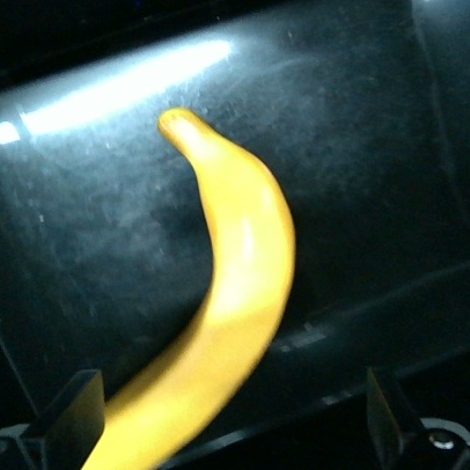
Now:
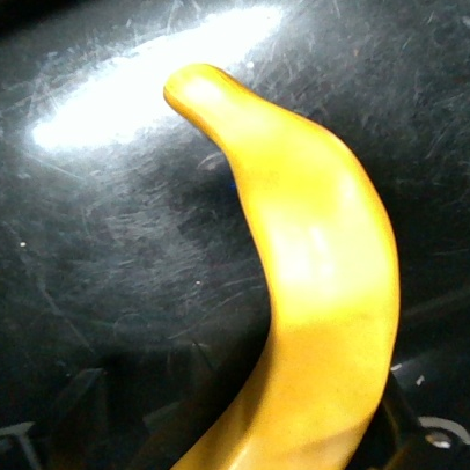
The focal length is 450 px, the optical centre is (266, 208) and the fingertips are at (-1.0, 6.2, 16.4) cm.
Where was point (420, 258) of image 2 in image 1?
[311, 241]
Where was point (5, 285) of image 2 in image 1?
[25, 245]
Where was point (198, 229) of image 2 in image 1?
[164, 215]
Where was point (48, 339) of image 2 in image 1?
[52, 285]
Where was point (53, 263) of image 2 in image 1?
[62, 232]
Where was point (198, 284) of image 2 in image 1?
[161, 252]
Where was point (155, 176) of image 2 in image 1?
[137, 178]
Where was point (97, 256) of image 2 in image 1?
[93, 229]
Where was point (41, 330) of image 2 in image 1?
[47, 278]
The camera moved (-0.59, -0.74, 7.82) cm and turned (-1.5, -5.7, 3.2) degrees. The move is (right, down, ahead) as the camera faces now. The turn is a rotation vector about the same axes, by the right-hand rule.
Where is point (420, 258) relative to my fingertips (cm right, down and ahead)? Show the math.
Same point in image 1: (311, 241)
Lens distortion: small
With the camera's turn undone = (311, 241) rotated by (1.5, 5.7, -3.2) degrees = (358, 226)
Parallax in x = 358 − 420 = -62 px
Pixels from centre = 358 − 266 = 92 px
Depth = (focal length × move right − pixels from centre × move ahead) / parallax = (450 × (-0.59) − 92 × 7.82) / (-62) = (-265.5 − 719.44) / (-62) = -984.94 / (-62) = 15.9 cm
Right of the camera = (x − centre x) × depth / focal length = (420 − 266) × 15.9 / 450 = 5.4 cm
Down from the camera = (y − centre y) × depth / focal length = (258 − 208) × 15.9 / 450 = 1.8 cm
From the fingertips = (right, down, depth) − fingertips = (5.4, 1.8, 15.9) − (-1.0, 6.2, 16.4) = (6.4, -4.4, -0.5) cm
Is that point where the fingertips would close? no
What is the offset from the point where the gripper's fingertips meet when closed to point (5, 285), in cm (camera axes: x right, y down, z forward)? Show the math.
Same point in image 1: (25, 245)
Lens distortion: small
With the camera's turn undone = (25, 245) rotated by (1.5, 5.7, -3.2) degrees = (82, 243)
Parallax in x = 82 − 5 = 77 px
Pixels from centre = 82 − 266 = -184 px
Depth = (focal length × move right − pixels from centre × move ahead) / parallax = (450 × (-0.59) − (-184) × 7.82) / 77 = (-265.5 − (-1438.88)) / 77 = 1173.38 / 77 = 15.2 cm
Right of the camera = (x − centre x) × depth / focal length = (5 − 266) × 15.2 / 450 = -8.8 cm
Down from the camera = (y − centre y) × depth / focal length = (285 − 208) × 15.2 / 450 = 2.6 cm
From the fingertips = (right, down, depth) − fingertips = (-8.8, 2.6, 15.2) − (-1.0, 6.2, 16.4) = (-7.8, -3.6, -1.2) cm
Is that point where the fingertips would close? no
